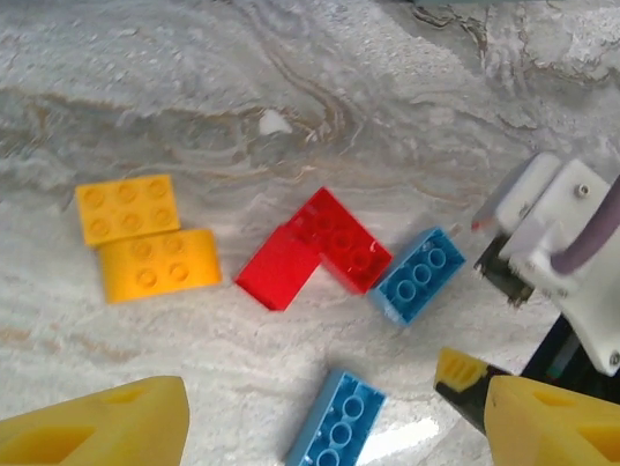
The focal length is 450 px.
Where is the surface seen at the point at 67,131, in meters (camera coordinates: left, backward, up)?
(0.137, -0.261, 0.058)

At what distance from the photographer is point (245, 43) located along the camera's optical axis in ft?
0.99

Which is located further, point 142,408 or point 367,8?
point 367,8

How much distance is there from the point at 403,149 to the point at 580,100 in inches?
7.69

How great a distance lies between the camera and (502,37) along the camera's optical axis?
1.233 feet

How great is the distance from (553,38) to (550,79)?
43mm

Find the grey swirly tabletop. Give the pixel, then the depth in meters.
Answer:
(303, 104), 0.309 meters

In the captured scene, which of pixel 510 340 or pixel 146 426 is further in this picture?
pixel 510 340

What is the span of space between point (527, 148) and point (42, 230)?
349 millimetres

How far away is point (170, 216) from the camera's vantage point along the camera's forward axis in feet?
0.82

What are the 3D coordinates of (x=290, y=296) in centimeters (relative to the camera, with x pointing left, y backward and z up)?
(1.1, -25.2, -3.5)

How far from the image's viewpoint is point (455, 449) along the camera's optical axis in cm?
29.9

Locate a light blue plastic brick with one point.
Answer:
[419, 274]

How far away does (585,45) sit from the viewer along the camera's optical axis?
1.336 feet

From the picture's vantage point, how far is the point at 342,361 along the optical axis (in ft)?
0.94

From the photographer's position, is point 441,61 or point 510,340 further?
point 441,61

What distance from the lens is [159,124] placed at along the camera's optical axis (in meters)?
0.28

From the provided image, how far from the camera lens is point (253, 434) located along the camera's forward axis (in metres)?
0.26

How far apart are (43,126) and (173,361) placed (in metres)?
0.15
